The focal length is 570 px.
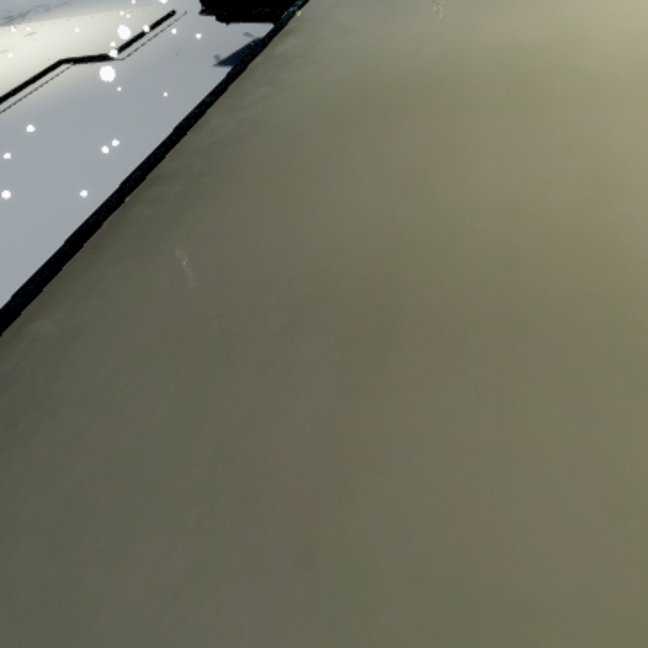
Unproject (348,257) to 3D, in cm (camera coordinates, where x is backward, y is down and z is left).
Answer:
(-155, -19, -6)

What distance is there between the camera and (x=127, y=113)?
13577 millimetres

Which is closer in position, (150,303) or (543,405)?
(543,405)

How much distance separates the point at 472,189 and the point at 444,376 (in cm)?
71

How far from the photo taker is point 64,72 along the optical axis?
56.7 feet

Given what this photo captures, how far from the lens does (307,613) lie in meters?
0.95

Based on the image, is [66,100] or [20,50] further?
[20,50]

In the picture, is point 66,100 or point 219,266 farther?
point 66,100

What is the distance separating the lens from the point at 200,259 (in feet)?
5.44

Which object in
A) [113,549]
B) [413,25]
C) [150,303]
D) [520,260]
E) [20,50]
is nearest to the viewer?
[113,549]

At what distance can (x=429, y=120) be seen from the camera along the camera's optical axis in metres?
2.03

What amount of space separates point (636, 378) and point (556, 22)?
2.07 m

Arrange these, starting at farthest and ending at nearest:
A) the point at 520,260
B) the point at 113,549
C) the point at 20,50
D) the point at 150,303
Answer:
the point at 20,50, the point at 150,303, the point at 520,260, the point at 113,549

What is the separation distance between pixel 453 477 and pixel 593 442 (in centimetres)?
26

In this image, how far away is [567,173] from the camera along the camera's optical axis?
5.40 ft

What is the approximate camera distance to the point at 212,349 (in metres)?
1.39

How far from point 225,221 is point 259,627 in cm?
116

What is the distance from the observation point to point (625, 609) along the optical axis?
0.89 metres

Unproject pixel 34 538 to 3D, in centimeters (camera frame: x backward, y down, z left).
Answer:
(-112, 39, 54)

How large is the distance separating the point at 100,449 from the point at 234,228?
78cm

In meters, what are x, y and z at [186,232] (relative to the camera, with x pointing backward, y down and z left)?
(-1.77, -0.30, 0.44)

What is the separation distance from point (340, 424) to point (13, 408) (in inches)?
31.0

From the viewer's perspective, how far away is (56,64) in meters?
17.4
